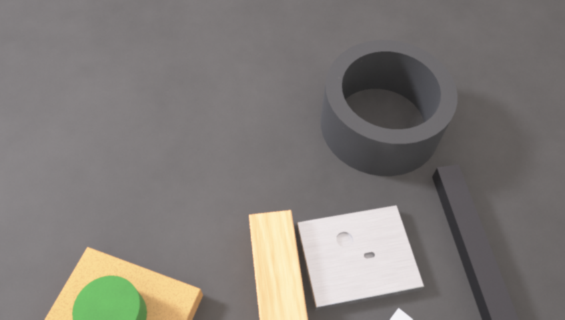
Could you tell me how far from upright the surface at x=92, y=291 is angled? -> roughly 90 degrees
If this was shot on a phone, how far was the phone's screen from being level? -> roughly 31 degrees
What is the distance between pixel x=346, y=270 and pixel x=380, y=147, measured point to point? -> roughly 92 mm
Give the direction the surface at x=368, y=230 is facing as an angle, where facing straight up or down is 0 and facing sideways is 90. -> roughly 0 degrees
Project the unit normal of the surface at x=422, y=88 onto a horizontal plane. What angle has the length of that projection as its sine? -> roughly 90 degrees
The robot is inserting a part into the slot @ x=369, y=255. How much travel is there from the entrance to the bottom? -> roughly 5 mm
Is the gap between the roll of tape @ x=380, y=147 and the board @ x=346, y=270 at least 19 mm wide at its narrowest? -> yes
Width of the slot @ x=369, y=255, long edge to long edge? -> roughly 4 mm
